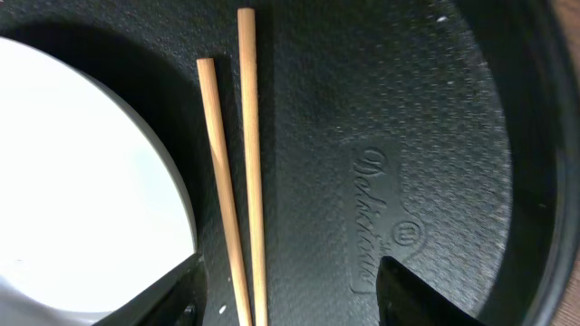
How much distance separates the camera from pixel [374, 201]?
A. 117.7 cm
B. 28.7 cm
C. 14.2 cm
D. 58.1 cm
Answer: C.
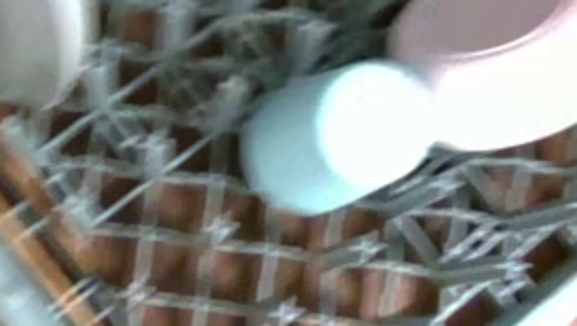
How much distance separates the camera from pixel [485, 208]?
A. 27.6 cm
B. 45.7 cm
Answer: B.
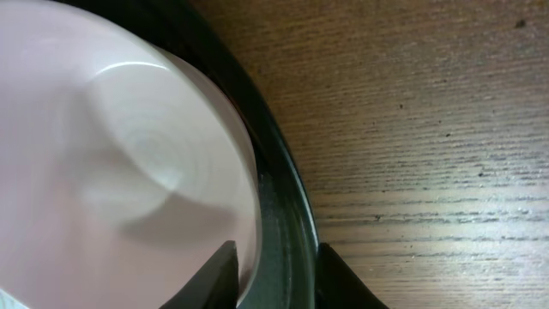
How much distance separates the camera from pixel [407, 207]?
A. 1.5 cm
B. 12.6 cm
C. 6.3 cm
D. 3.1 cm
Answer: B.
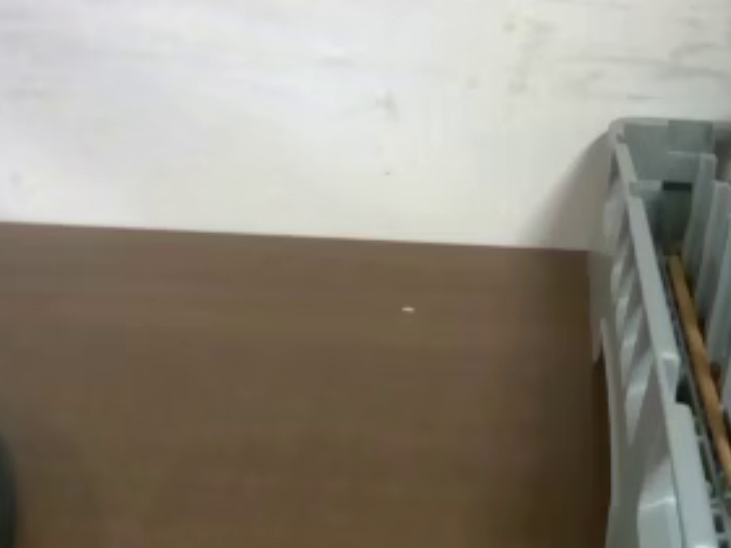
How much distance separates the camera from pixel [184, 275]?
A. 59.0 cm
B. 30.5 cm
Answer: A.
